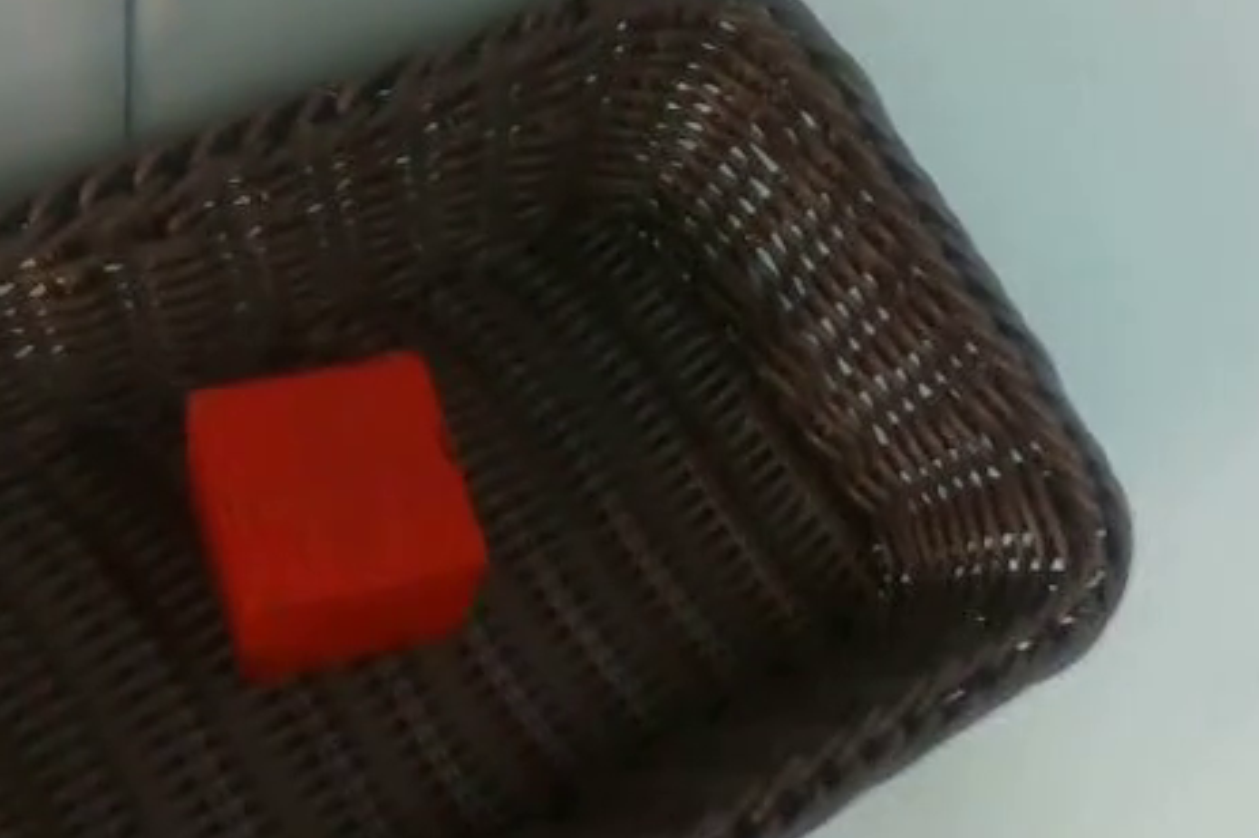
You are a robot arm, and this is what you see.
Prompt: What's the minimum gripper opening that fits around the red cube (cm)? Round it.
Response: around 5 centimeters

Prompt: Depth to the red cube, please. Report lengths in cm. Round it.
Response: around 33 centimeters

